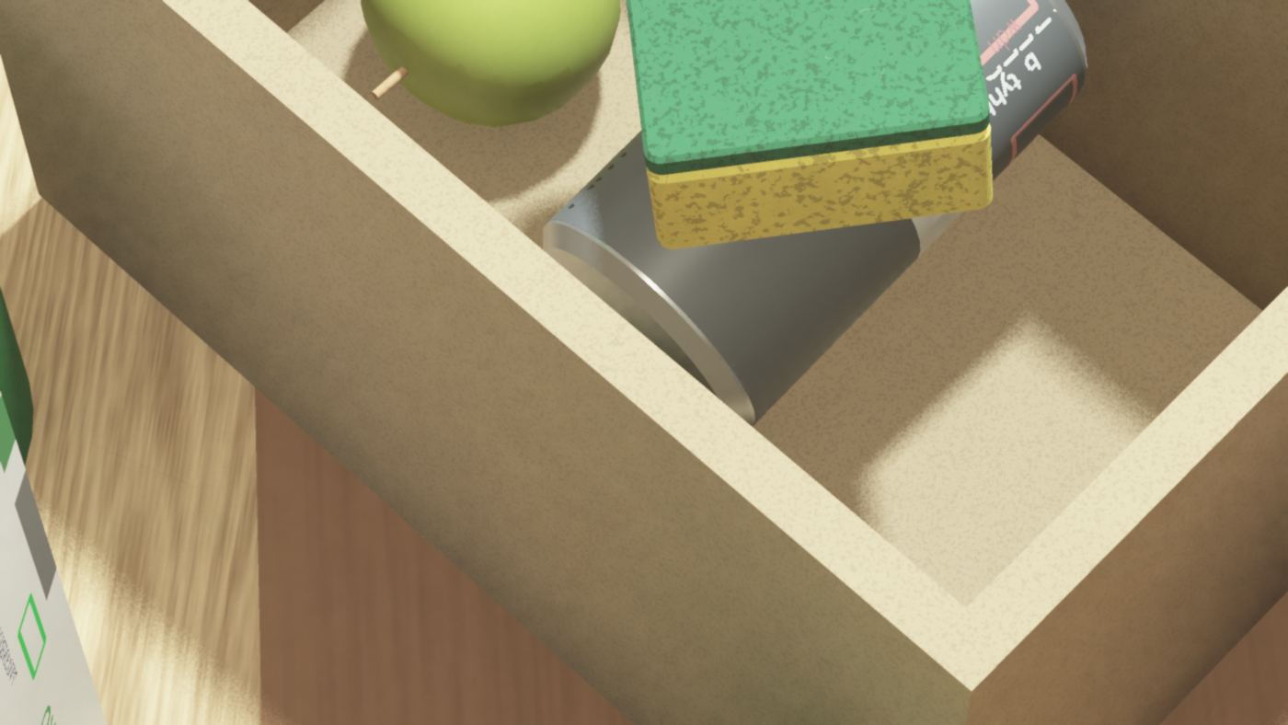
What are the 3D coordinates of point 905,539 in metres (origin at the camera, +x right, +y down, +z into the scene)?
(0.063, 0.043, 0.954)

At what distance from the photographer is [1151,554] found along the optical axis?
801 mm

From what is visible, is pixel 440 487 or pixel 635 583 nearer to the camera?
pixel 635 583

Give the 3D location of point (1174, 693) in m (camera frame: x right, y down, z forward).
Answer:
(0.124, 0.078, 0.923)

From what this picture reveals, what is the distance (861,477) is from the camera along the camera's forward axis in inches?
37.86

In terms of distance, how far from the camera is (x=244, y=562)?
3.140 ft

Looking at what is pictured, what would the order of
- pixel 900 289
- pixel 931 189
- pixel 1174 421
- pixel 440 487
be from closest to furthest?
pixel 1174 421 → pixel 931 189 → pixel 440 487 → pixel 900 289

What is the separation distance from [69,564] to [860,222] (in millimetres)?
230

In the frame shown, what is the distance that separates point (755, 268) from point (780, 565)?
107 mm

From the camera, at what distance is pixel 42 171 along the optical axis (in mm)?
984

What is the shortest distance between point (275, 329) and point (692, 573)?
150mm

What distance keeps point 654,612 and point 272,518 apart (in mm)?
134

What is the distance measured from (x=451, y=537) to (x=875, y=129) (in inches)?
6.92

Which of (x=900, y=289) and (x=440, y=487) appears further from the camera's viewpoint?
(x=900, y=289)

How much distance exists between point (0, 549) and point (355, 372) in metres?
0.132

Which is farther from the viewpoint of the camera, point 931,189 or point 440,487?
point 440,487

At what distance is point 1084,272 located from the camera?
98.8 cm

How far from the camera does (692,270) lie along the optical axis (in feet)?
2.853

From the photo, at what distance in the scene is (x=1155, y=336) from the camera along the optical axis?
97.9 cm

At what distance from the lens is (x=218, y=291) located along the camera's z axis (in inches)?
37.12

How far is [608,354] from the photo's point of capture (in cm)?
78.9

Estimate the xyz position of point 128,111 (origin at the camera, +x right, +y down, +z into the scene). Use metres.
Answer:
(-0.118, -0.057, 0.898)

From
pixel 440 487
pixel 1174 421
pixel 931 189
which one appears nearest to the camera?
pixel 1174 421
